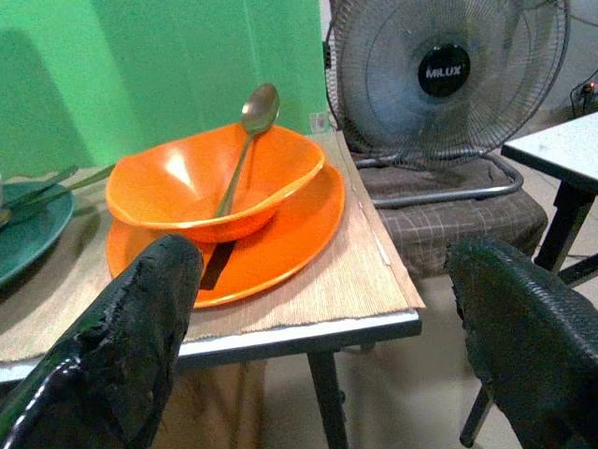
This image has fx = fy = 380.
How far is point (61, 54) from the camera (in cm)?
43.4
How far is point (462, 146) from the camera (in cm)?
77.3
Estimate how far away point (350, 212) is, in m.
0.334
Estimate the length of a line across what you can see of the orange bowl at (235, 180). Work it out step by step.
Real size ≈ 16.7 cm
Opposite edges: (114, 215), (323, 156)
Size in the image = √((323 - 114)² + (215 - 156)²) = 217 px
